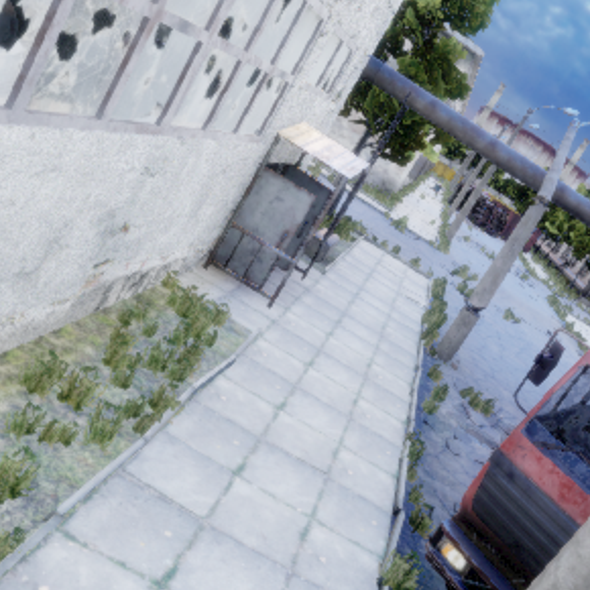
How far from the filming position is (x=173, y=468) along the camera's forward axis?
7.28m

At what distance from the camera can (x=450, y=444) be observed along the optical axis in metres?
11.4

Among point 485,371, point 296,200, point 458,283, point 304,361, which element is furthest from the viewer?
point 458,283

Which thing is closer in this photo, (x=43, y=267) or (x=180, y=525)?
(x=180, y=525)

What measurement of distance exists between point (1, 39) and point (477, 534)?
14.9 metres

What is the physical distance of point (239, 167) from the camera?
38.2ft

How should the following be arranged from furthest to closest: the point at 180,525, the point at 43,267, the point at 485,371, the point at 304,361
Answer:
the point at 485,371 → the point at 304,361 → the point at 43,267 → the point at 180,525

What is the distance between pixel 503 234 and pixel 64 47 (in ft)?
190

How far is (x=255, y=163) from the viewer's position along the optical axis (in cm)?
1244

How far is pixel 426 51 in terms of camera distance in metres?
22.0

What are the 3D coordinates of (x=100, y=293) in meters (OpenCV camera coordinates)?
(-2.44, 0.00, 9.38)

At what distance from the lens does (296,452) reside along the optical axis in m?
8.75

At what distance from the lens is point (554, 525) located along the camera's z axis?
5317 millimetres

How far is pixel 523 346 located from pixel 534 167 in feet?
28.7

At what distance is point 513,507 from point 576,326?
3473 centimetres

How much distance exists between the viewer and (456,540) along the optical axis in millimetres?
5924

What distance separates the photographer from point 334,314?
14847 mm

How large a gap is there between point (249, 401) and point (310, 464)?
4.38 feet

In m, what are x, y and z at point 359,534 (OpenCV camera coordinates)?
(0.81, 2.89, 7.80)

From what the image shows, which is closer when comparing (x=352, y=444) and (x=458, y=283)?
(x=352, y=444)

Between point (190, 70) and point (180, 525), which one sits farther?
point (190, 70)

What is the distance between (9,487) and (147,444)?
161cm

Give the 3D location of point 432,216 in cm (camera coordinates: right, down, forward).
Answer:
(1034, -576, 4718)
